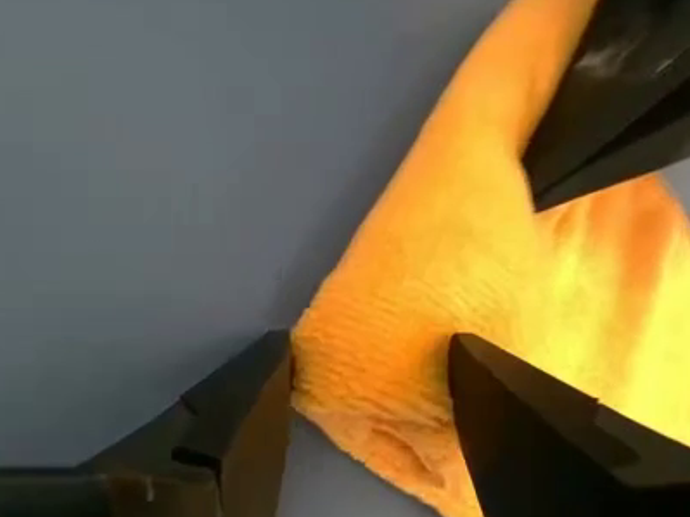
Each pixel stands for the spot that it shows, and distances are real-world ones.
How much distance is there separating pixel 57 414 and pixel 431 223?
0.266ft

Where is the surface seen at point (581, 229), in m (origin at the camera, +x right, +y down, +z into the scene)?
(0.070, -0.009, 0.171)

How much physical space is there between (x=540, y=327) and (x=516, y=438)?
0.259 feet

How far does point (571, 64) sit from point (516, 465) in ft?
0.37

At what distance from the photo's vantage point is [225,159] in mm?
108

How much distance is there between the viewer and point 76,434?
8.2cm

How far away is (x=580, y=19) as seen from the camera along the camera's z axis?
0.513 ft

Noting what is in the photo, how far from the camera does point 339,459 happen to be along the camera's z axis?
0.373ft

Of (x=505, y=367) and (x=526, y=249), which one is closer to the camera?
(x=505, y=367)

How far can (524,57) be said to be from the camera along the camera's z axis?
0.15m

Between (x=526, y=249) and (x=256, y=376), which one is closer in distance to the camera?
(x=256, y=376)

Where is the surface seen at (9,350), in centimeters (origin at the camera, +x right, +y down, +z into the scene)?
(-4.9, 1.3, 7.8)

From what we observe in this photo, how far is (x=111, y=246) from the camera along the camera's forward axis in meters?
0.09

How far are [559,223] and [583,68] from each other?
42mm

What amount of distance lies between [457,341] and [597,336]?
8.6 cm

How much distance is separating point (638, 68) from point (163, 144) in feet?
0.37

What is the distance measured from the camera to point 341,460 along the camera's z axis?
4.49 inches

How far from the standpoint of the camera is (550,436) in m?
0.07

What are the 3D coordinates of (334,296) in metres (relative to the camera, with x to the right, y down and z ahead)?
(-0.002, 0.008, 0.111)

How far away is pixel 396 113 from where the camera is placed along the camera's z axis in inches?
5.65

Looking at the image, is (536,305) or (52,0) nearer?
(52,0)
